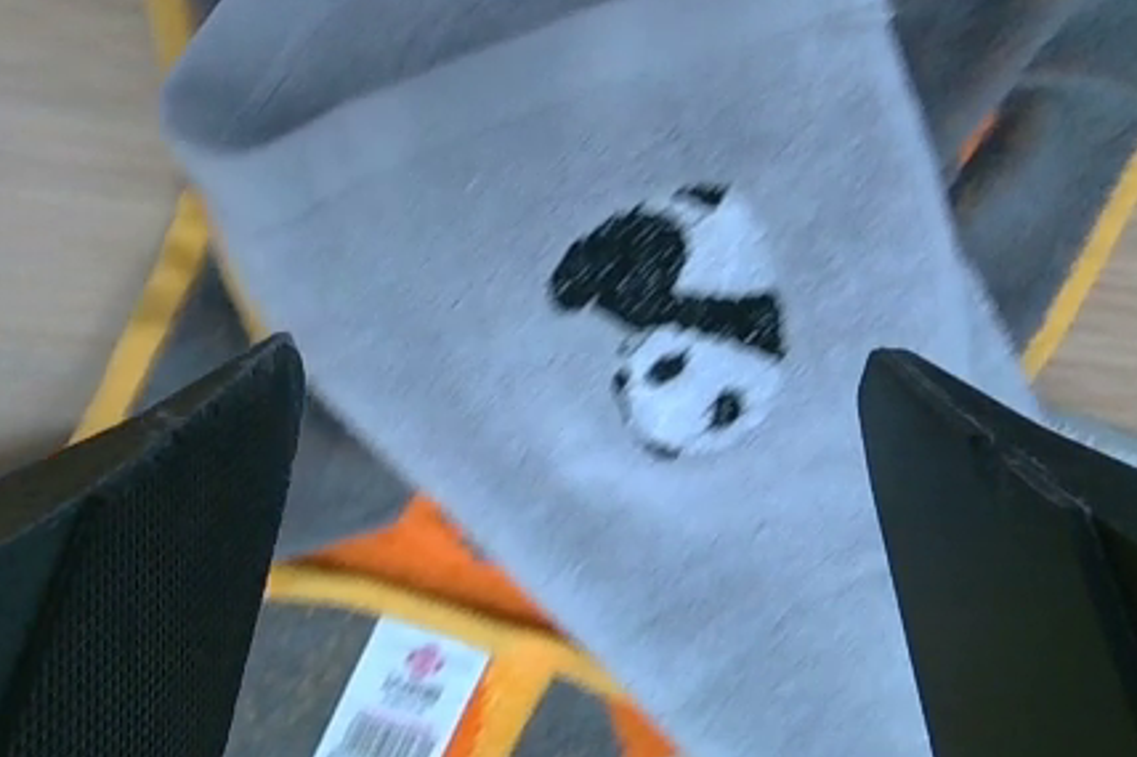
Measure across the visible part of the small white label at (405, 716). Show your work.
Real span ≈ 3.1 cm
Edges: (345, 688), (451, 738)
Span in pixels = sqrt((451 - 345)^2 + (738 - 688)^2) = 117 px
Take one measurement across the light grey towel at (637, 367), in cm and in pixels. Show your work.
Real span ≈ 13.6 cm
Edges: (475, 535), (908, 89)
Span in pixels = sqrt((908 - 475)^2 + (535 - 89)^2) = 622 px
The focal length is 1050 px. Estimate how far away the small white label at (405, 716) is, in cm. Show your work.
Depth = focal length * real span / span in pixels = 1050 * 3.1 / 117 = 27.8 cm
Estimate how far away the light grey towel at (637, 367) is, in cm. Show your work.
Depth = focal length * real span / span in pixels = 1050 * 13.6 / 622 = 23.0 cm
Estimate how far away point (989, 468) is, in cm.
9.9
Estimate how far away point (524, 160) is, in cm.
21.1
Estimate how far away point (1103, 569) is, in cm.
7.8
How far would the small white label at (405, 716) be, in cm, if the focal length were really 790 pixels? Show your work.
Depth = focal length * real span / span in pixels = 790 * 3.1 / 117 = 20.9 cm
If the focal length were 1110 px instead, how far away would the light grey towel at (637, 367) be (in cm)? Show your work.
Depth = focal length * real span / span in pixels = 1110 * 13.6 / 622 = 24.3 cm
